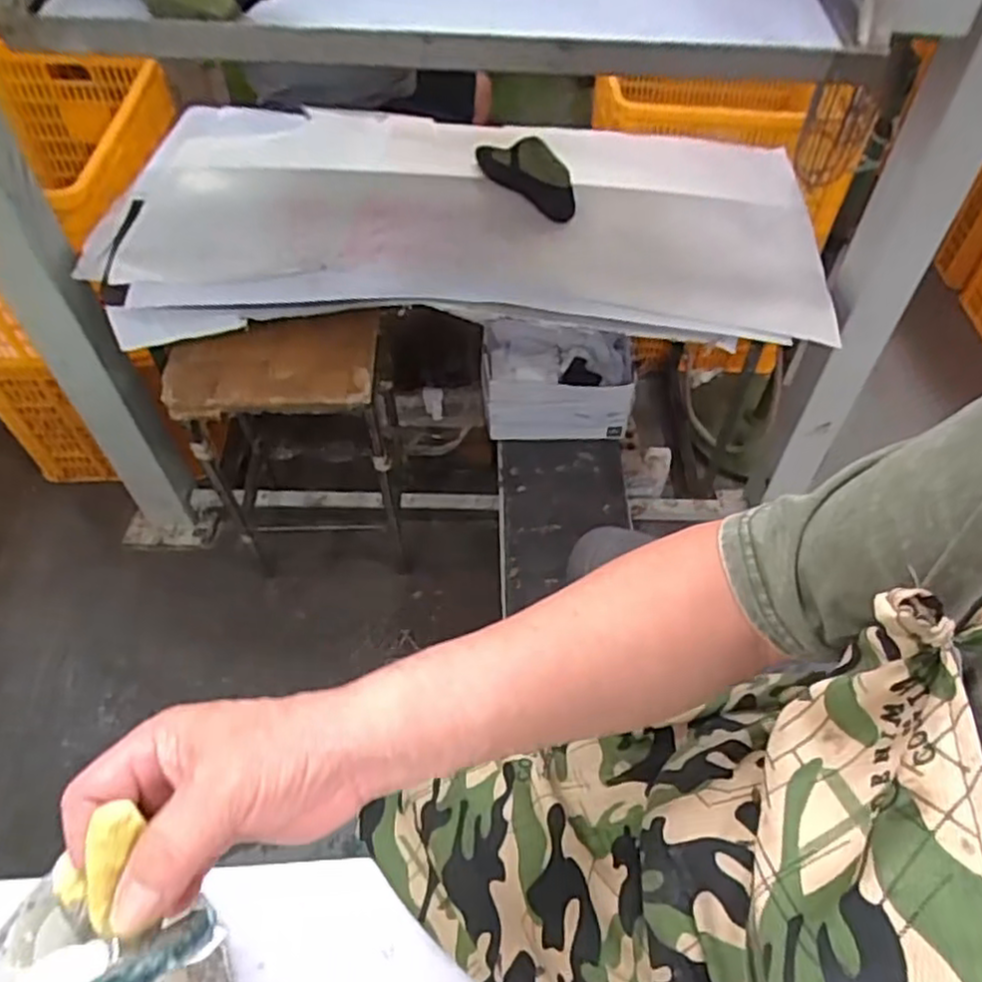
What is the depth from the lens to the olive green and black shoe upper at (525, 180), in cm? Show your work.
Opposite edges: (475, 148), (574, 215)
True size across the line of sight ≈ 20.4 cm
Size in pixels = √((574 - 475)² + (215 - 148)²) = 120 px
Focal length ≈ 720 px
Distance = focal length · true size / size in pixels = 720 · 20.4 / 120 = 122.4 cm
